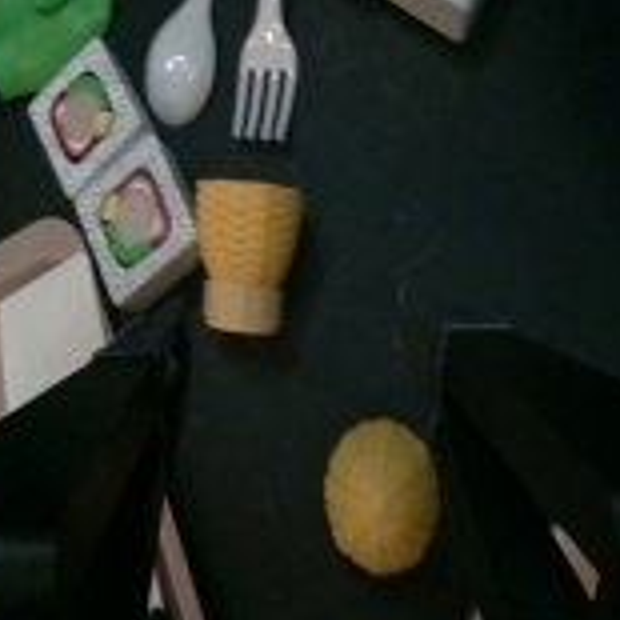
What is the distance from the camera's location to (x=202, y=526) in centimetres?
23.6

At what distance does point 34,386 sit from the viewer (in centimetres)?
23.9

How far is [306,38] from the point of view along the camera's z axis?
248mm

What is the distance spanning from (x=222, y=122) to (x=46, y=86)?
0.082 m

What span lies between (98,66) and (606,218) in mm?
192

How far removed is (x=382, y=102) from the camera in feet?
0.792

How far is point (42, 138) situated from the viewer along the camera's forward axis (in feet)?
0.782

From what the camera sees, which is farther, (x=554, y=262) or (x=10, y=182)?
(x=10, y=182)

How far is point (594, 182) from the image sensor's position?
226 mm

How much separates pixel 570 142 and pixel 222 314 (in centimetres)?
13.2

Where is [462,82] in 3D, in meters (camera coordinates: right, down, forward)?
(0.057, -0.064, 0.237)

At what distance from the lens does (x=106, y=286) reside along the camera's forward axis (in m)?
0.247

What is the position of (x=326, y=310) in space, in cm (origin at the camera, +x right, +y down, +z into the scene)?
(0.6, 0.0, 23.6)

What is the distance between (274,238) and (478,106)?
0.086 metres

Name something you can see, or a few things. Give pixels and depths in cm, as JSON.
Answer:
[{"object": "white fork", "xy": [266, 18], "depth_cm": 24.4}]

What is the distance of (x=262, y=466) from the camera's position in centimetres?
23.5
